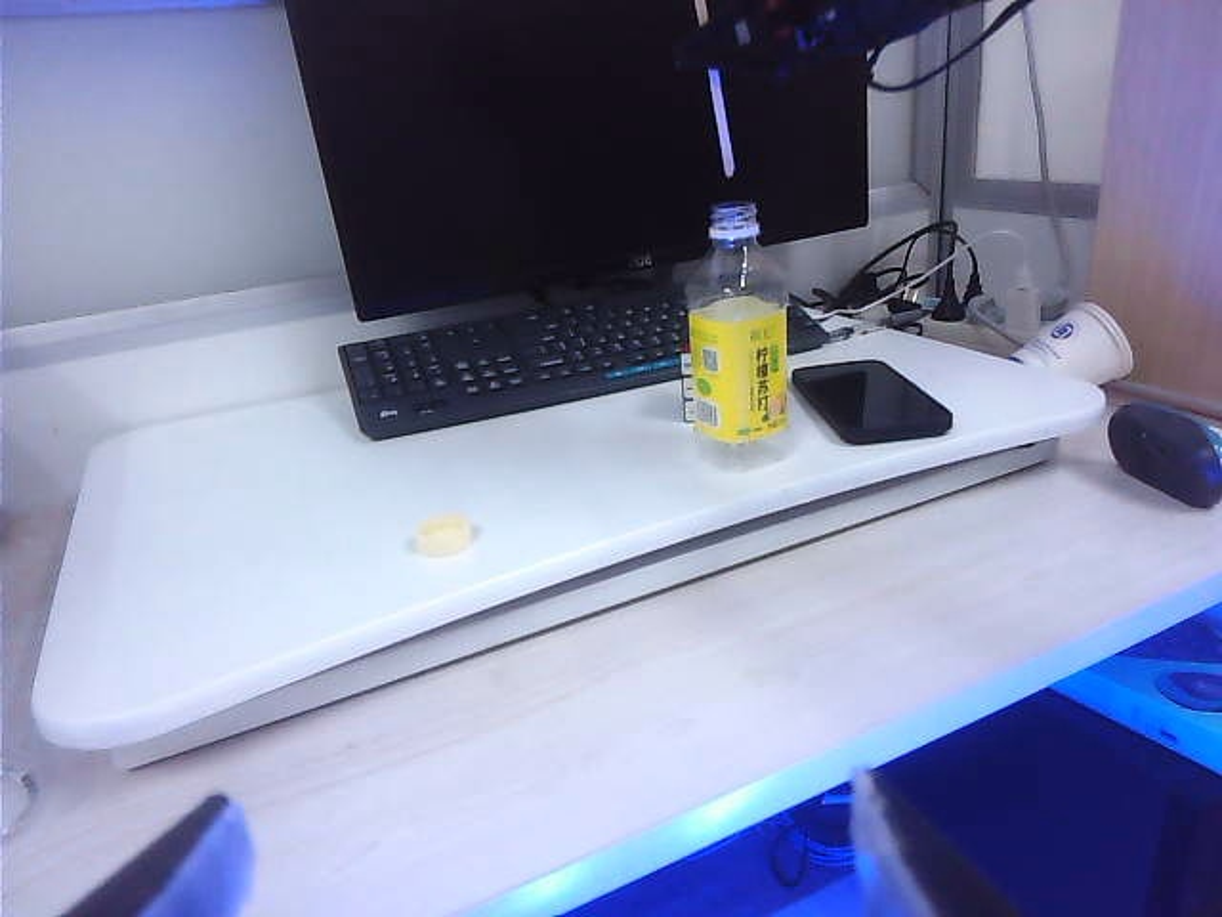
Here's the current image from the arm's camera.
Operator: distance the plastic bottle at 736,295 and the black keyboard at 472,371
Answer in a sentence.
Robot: distance from the plastic bottle at 736,295 to the black keyboard at 472,371 is roughly 29.9 cm
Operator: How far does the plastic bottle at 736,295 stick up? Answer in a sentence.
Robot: In this pose, the height of the plastic bottle at 736,295 is 16.7 cm.
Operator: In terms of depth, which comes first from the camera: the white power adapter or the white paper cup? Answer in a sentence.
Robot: Looking at the white power adapter and the white paper cup, what sits nearer the lens is the white paper cup.
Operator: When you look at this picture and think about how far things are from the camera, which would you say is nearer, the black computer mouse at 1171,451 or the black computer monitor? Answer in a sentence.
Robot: Between the black computer mouse at 1171,451 and the black computer monitor, the lens is nearest to the black computer mouse.
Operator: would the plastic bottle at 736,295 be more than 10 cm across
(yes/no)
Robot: no
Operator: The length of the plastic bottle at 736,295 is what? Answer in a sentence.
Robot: The estimate for the length of the plastic bottle at 736,295 is 17.4 cm.
